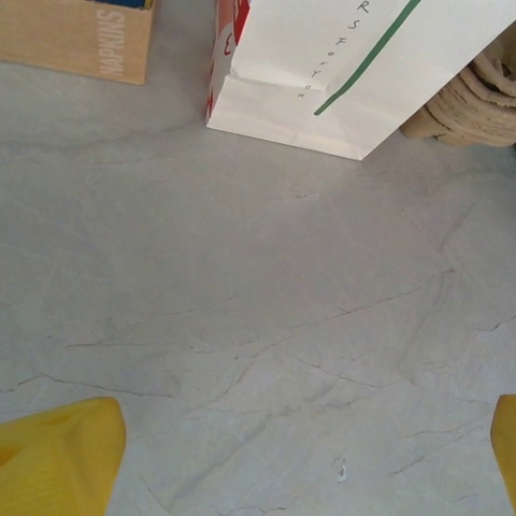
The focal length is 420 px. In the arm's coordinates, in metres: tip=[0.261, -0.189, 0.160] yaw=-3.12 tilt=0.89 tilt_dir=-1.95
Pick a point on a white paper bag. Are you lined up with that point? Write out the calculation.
White paper bag: pixel (353, 65)
Going straight down, the gripper lands at: (186, 414)
Error right in the picture ≈ 0.052 m
Error up in the picture ≈ 0.164 m
Picture right, in the arm's axes = (cos(yaw), sin(yaw)) = (cos(-3.12), sin(-3.12)) = (-1.000, -0.022)
Picture up, in the arm's axes = (-sin(yaw), cos(yaw)) = (0.022, -1.000)
Move = error right × picture right + error up × picture up = 0.052 × (-1.000, -0.022) + 0.164 × (0.022, -1.000) = (-0.048, -0.165) m
Goal = tip + move = (0.261, -0.189) + (-0.048, -0.165) = (0.213, -0.354) m
Length of the move = √((-0.048)² + (-0.165)²) = 0.172 m
Lined up (within 0.02 m)? 0.172 ≥ 0.02, so no
